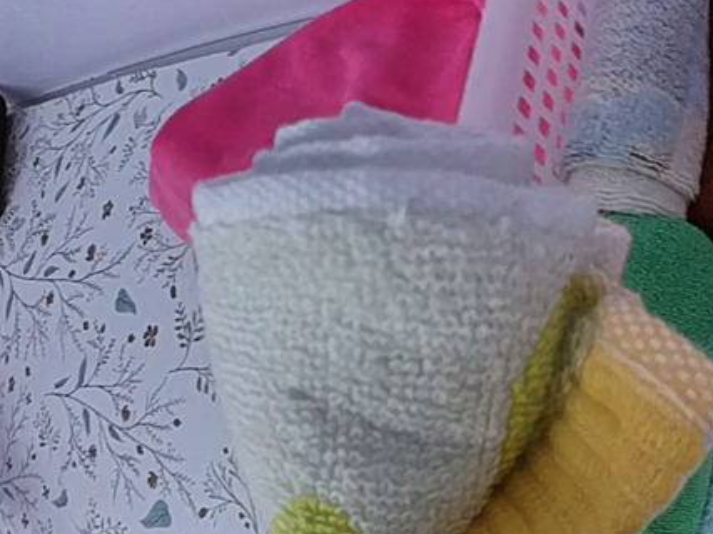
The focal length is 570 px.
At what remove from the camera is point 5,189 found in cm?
62.0

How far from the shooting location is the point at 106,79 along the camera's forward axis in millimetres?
536

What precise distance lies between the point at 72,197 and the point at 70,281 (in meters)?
0.090

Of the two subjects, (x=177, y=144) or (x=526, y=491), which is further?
(x=177, y=144)

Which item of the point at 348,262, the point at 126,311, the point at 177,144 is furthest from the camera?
the point at 126,311

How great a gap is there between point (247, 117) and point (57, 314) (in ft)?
0.926

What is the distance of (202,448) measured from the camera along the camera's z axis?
330mm

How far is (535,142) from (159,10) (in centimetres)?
37.6

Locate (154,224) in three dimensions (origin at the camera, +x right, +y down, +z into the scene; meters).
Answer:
(-0.154, -0.031, 0.414)

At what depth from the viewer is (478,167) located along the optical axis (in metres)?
0.063

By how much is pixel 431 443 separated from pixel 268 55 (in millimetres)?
320

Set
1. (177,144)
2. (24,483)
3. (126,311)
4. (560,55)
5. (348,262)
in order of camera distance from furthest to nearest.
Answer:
(24,483) → (126,311) → (177,144) → (560,55) → (348,262)

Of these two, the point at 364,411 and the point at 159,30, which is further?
the point at 159,30

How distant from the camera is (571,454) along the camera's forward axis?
0.063 meters

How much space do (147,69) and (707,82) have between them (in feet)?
1.547

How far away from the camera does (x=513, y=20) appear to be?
0.556ft

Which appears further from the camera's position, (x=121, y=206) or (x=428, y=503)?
(x=121, y=206)

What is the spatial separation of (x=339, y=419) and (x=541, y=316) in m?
0.025

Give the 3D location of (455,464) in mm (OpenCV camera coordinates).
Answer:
(11, 23, 63)

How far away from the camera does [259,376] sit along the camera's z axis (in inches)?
2.55

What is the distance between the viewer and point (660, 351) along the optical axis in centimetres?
5.7

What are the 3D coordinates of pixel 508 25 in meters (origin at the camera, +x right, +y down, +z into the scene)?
(0.049, -0.078, 0.169)

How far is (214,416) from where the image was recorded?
0.331 m
